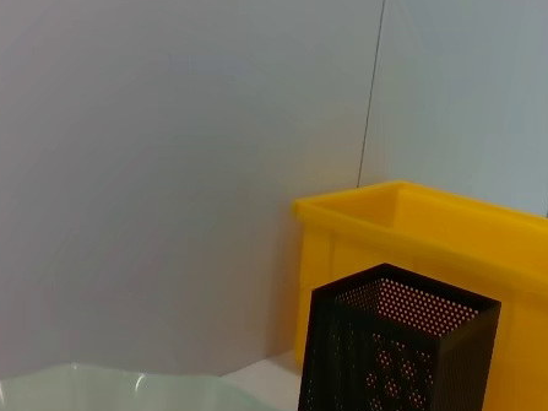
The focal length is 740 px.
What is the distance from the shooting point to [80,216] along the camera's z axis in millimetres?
386

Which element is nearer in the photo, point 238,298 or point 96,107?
point 96,107

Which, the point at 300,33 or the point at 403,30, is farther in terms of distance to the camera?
the point at 403,30

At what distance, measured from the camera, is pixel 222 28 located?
16.70 inches

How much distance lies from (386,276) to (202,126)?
136 mm

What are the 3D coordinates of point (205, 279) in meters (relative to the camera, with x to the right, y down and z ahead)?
(-0.043, 0.046, 0.466)

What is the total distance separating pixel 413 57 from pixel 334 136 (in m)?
0.11

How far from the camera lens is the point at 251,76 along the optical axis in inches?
17.74

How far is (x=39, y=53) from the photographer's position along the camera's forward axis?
0.35m

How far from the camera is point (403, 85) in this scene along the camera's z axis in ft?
1.90

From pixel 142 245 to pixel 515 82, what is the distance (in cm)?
45.8

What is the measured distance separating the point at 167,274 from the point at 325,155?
0.493 ft

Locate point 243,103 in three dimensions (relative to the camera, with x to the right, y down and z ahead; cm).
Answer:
(-1.8, -6.2, 45.1)

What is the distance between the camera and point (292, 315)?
54.6cm

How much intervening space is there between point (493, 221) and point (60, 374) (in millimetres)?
325

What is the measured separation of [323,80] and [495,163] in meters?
0.31

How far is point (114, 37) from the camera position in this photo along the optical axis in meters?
0.37

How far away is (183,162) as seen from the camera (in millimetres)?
428

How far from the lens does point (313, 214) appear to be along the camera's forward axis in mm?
485

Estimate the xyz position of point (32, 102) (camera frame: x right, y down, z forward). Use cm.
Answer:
(-11.1, -4.7, 35.0)

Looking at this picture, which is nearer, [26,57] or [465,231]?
[26,57]

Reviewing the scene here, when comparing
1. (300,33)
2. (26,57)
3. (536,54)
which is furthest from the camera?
(536,54)

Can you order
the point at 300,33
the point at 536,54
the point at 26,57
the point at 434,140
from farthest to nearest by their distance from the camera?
the point at 536,54 > the point at 434,140 > the point at 300,33 > the point at 26,57
